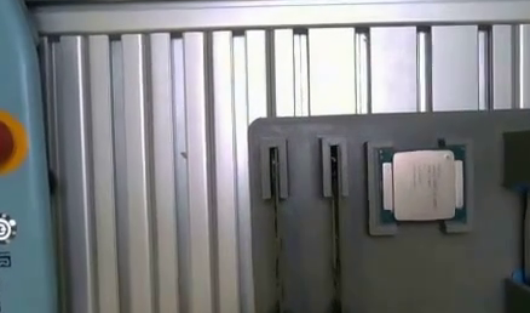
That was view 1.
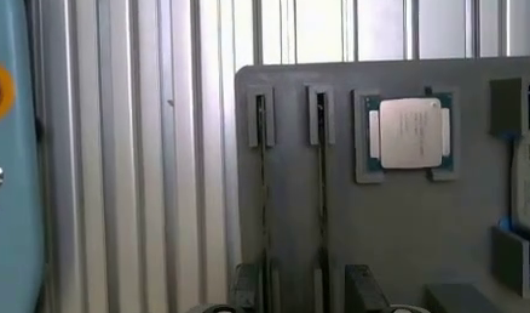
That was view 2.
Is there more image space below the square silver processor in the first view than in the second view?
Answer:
No
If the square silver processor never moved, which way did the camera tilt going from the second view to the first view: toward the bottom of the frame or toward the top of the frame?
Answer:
Toward the top of the frame
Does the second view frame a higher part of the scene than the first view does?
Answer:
No
